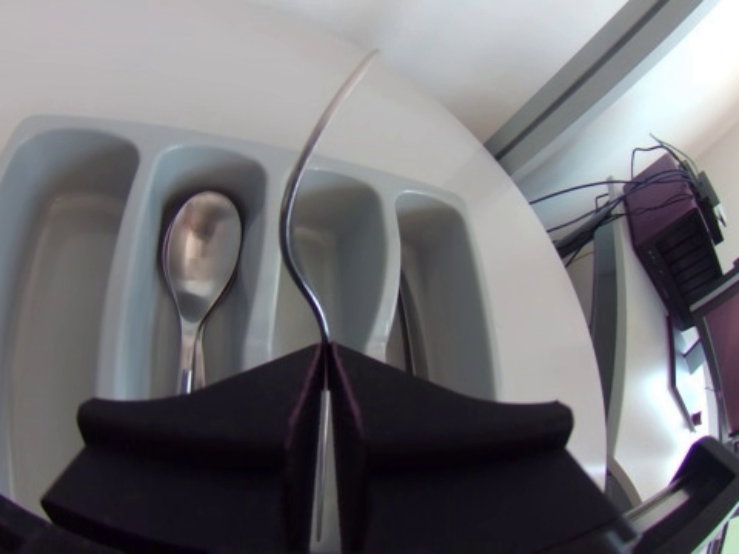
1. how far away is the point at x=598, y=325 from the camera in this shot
22.2 inches
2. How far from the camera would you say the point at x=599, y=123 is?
27.1 inches
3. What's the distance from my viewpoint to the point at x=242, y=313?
6.4 inches
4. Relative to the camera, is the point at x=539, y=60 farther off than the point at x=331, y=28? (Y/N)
Y
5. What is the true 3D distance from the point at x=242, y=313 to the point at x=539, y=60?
27.0 inches
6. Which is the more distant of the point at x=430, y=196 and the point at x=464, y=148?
The point at x=464, y=148
